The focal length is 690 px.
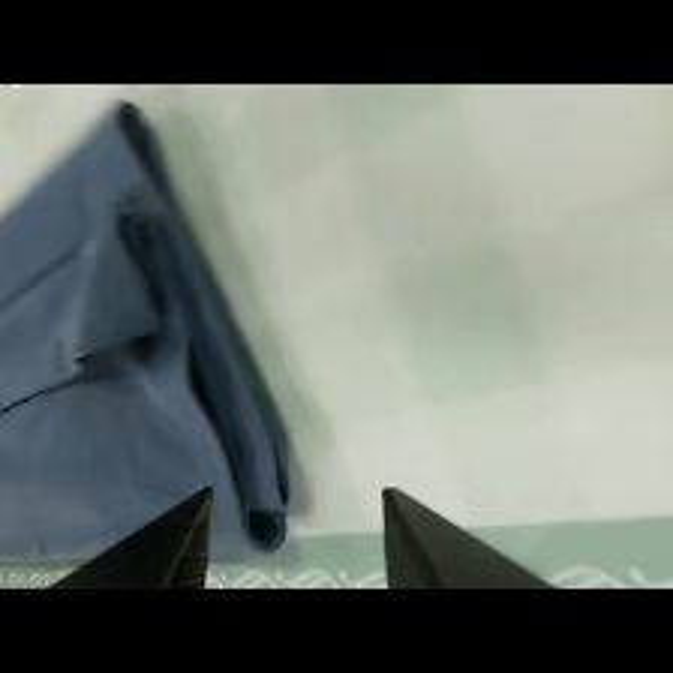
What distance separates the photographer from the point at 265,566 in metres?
0.309

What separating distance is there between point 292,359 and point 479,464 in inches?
3.06

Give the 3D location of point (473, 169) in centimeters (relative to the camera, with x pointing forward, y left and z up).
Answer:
(19.4, -5.1, 5.8)

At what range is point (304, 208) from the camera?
23.4cm

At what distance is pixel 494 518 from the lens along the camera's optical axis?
0.224 metres

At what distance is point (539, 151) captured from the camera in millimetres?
182

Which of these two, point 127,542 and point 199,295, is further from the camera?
point 199,295

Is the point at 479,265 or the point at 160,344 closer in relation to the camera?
the point at 479,265

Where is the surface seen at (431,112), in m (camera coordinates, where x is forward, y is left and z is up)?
(0.197, -0.040, 0.075)

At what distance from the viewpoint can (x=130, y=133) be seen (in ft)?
0.897

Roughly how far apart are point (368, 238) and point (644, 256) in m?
0.081

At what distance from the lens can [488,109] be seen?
0.613 feet

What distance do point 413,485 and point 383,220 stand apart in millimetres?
92

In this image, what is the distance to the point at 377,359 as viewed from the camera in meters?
0.234

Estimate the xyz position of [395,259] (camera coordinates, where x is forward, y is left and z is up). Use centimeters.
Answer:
(21.8, -3.3, 3.6)

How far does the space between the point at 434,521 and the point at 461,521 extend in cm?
7.1

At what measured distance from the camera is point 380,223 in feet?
0.715

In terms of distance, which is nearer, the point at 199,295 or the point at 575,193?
the point at 575,193

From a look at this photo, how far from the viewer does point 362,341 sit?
0.235 meters

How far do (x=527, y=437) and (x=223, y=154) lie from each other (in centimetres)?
14.2

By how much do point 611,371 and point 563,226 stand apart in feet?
0.136
